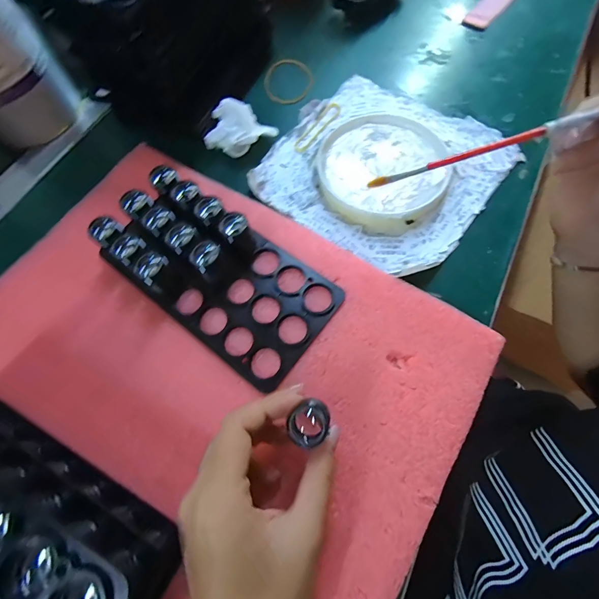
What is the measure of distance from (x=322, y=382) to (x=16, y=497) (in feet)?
0.57

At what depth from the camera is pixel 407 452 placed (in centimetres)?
21.2

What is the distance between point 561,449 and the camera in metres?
0.26

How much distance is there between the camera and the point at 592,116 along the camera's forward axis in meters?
0.20

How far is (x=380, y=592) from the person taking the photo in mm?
185

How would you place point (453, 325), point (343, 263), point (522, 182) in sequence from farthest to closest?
point (522, 182)
point (343, 263)
point (453, 325)

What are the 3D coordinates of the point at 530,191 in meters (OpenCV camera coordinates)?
(0.215, -0.101, 0.298)

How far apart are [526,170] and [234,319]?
1.004 ft

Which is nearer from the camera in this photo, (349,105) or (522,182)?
(522,182)

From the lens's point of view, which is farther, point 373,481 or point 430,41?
point 430,41

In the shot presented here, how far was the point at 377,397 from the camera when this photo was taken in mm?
225

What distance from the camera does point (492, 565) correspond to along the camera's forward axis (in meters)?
0.23

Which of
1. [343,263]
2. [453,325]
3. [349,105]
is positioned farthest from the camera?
[349,105]

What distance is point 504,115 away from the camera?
1.084 ft

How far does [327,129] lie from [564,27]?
12.38 inches

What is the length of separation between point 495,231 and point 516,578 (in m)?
0.26

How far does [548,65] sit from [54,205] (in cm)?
58.1

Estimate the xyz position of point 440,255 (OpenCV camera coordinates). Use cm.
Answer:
(12.0, -3.8, 27.3)

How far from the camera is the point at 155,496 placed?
20.5 centimetres

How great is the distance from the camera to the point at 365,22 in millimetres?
406

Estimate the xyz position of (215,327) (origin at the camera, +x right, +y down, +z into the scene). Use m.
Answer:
(-0.065, 0.022, 0.248)

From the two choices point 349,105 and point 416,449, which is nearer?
point 416,449

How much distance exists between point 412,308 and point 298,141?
8.23 inches
